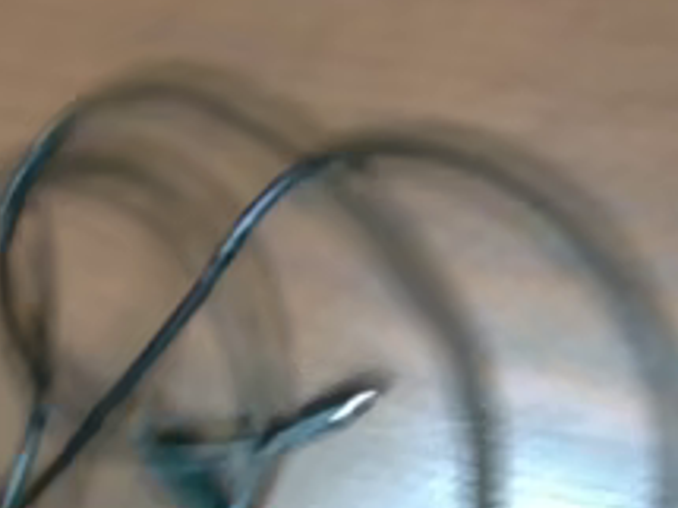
- The point at (225, 36) and the point at (36, 399): distance, in mm?
- Approximately 141 millimetres
- how far away is the point at (225, 36) from the camera in this shot
I need it in mm.
- Approximately 313 millimetres
- How far is the point at (36, 399) from where the picture was taken, in mm?
- Approximately 361 millimetres
- Are the camera and the point at (339, 342) separated by more than 450 millimetres? Answer yes or no.
- No
- Checking: how far is the point at (33, 137) from my camera right now, in mm?
- Approximately 351 millimetres
- What's the depth of the point at (398, 389) in this frame, in mm?
- Approximately 296 millimetres
- what is distance of the point at (424, 137) to the camera
I need it in mm.
- Approximately 286 millimetres
